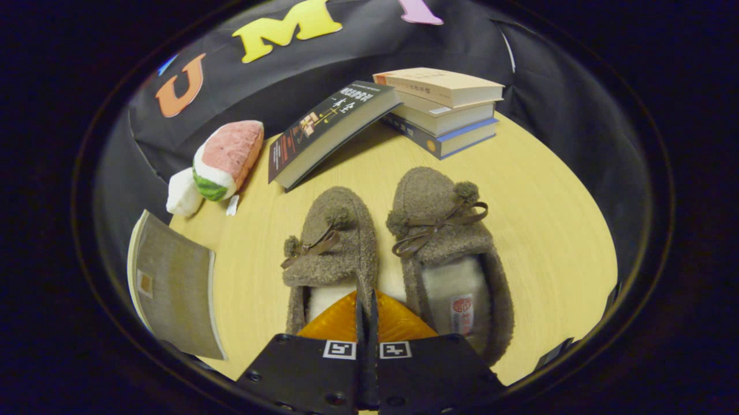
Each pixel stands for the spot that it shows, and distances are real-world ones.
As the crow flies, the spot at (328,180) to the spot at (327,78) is 18 inches.
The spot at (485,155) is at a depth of 10 inches.
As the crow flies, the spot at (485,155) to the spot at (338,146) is 10 inches.
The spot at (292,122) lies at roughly 21 inches from the camera.
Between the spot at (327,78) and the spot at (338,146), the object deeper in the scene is the spot at (327,78).
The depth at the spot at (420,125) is 10 inches.
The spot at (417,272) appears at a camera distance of 5 inches.
